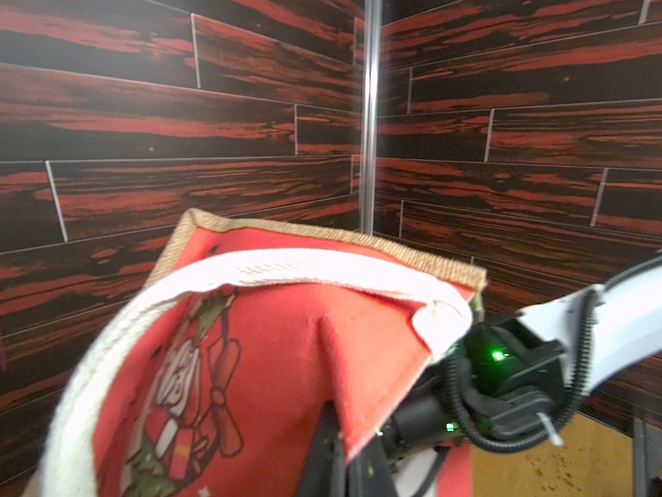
Report the depth value at the spot at pixel x=566, y=492. I need it in centimetres. Format: JSON
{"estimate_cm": 49.2}
What's the additional depth of the spot at pixel x=631, y=410 compared with the spot at pixel x=39, y=330? I need it in centimetres. Format: JSON
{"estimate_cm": 15.3}
Tell me how far into the scene the spot at pixel x=373, y=440 sits, measured from the camera. I need it in centimetres. Format: JSON
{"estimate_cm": 7.5}
